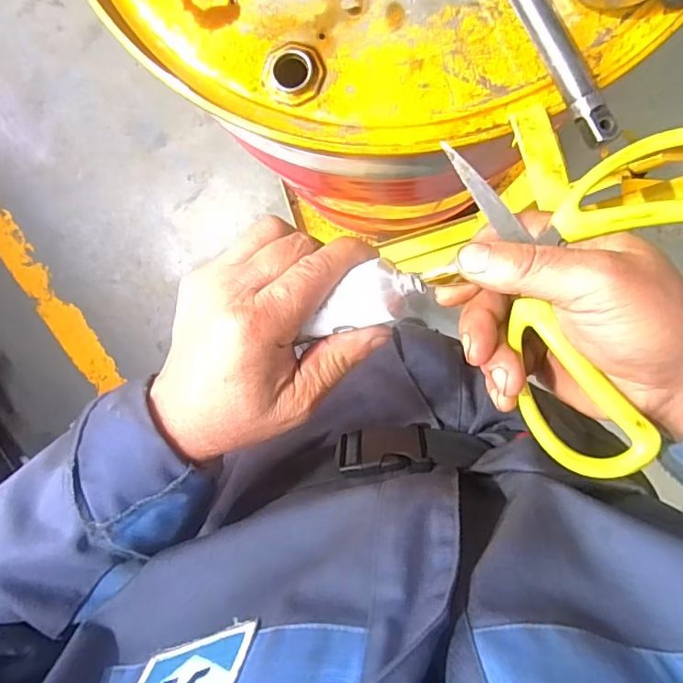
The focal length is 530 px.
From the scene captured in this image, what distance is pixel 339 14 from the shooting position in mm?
403

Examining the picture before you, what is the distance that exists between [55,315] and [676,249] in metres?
1.585

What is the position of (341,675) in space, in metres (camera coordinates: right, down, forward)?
(0.000, 0.121, 0.201)

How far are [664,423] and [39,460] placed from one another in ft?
1.068

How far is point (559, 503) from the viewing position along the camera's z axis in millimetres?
257

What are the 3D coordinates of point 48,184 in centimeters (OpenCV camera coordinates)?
(-76.8, -41.5, 136.0)

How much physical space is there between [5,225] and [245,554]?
1483 millimetres

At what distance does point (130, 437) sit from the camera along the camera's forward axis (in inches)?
10.51

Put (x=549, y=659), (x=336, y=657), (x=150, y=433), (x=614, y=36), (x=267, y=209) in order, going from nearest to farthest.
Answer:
1. (x=549, y=659)
2. (x=336, y=657)
3. (x=150, y=433)
4. (x=614, y=36)
5. (x=267, y=209)

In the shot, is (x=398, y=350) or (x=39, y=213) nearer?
(x=398, y=350)

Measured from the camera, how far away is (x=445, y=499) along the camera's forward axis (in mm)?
261

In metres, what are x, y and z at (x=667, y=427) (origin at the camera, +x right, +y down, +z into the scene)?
(0.148, 0.038, 0.246)

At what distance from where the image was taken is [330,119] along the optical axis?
41.1cm

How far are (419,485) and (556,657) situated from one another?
98 mm

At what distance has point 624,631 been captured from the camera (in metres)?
0.211

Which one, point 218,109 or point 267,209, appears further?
point 267,209

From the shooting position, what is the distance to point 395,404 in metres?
0.372

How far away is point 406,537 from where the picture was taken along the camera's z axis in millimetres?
244

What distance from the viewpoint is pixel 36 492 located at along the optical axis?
0.968 ft

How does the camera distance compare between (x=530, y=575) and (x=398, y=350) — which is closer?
(x=530, y=575)

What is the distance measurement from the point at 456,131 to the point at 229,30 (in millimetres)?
200

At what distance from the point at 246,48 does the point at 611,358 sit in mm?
361

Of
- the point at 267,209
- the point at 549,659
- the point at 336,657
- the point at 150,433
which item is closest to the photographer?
the point at 549,659
